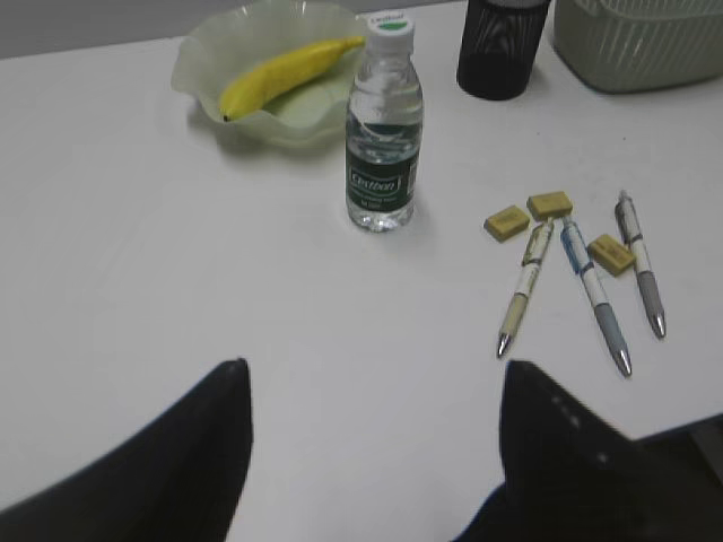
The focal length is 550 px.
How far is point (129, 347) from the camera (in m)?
0.40
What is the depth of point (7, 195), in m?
0.49
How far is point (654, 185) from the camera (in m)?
0.51
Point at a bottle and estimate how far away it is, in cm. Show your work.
Pixel: (385, 112)
Edges: (347, 118), (422, 124)
Apparent size = √((422 − 347)² + (124 − 118)²) = 75 px
Real size ≈ 5.4 cm
Distance from the camera = focal length × real size / apparent size = 550 × 5.4 / 75 = 39.6 cm
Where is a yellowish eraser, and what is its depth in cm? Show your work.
Pixel: (511, 220)
Edges: (489, 232), (525, 214)
Apparent size = √((525 − 489)² + (232 − 214)²) = 40 px
Real size ≈ 3.6 cm
Distance from the camera = focal length × real size / apparent size = 550 × 3.6 / 40 = 49.5 cm
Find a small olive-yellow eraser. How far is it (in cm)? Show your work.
Pixel: (554, 203)
Edges: (529, 209), (571, 201)
Apparent size = √((571 − 529)² + (209 − 201)²) = 43 px
Real size ≈ 3.7 cm
Distance from the camera = focal length × real size / apparent size = 550 × 3.7 / 43 = 47.3 cm
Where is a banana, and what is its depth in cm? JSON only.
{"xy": [285, 72], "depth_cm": 55.8}
